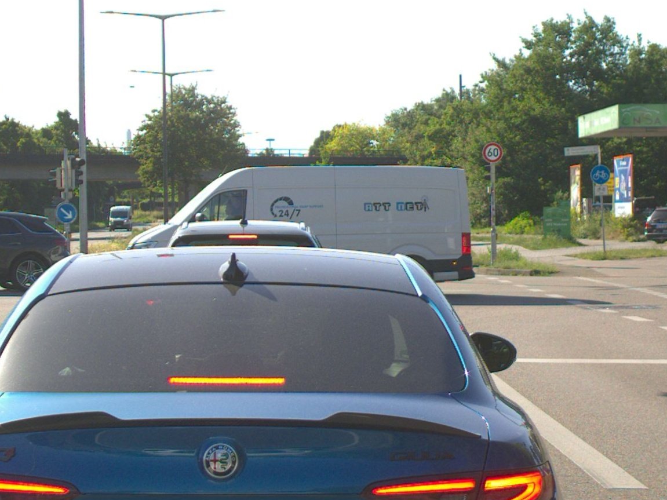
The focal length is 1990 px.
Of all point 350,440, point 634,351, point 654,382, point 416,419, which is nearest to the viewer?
point 350,440

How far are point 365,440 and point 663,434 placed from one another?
10133 millimetres

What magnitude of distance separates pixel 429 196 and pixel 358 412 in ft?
110

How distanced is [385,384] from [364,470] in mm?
487

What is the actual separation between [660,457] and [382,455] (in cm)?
855

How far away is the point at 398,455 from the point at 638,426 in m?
10.5

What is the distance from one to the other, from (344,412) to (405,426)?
162 millimetres

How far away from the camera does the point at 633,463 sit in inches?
495

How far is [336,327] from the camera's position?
5.31 meters

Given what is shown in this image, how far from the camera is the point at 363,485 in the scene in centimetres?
459

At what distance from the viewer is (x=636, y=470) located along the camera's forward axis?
12.2m

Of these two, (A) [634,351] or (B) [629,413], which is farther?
(A) [634,351]

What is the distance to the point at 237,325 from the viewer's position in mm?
5038

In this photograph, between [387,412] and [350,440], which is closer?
[350,440]

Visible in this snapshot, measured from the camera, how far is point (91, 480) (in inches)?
180

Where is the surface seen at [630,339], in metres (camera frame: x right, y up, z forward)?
(3.68, -1.11, 24.67)

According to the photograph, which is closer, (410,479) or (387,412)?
(410,479)

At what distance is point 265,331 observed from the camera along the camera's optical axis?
16.4ft

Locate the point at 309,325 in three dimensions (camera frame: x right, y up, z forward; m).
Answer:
(-0.06, -0.20, 5.15)

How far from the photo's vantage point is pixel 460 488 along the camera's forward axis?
4658 mm

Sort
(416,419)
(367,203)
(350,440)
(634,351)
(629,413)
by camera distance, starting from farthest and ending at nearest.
(367,203) → (634,351) → (629,413) → (416,419) → (350,440)

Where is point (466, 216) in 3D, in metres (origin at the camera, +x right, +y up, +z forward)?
(2.57, 0.65, 38.33)

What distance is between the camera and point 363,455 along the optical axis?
180 inches
